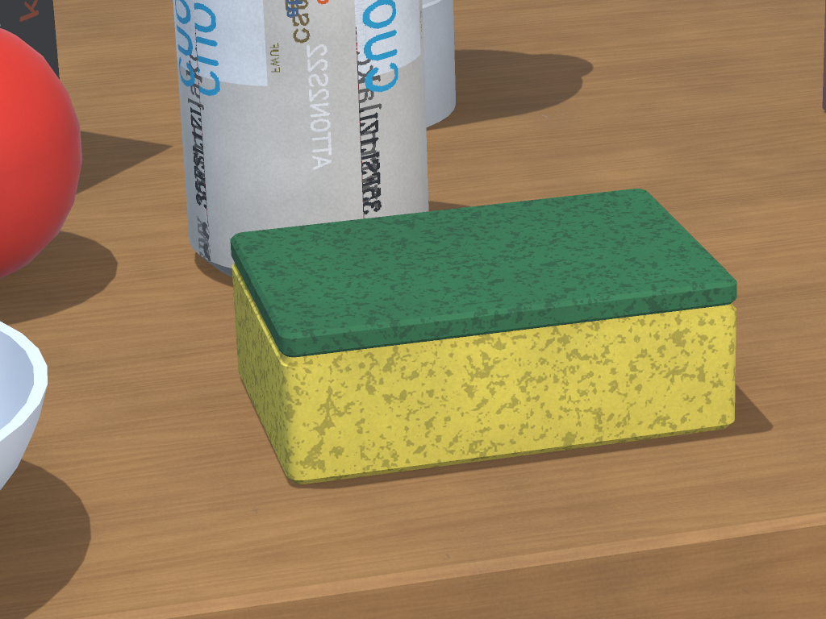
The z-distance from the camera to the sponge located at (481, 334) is 60.9 cm.
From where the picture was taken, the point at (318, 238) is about 65.5 cm away.
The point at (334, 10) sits 69.6 cm from the camera.
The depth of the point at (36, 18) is 80.9 cm.
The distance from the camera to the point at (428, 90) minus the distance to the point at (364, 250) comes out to 21.0 cm.
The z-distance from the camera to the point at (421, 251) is 64.4 cm.
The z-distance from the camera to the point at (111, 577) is 57.3 cm.
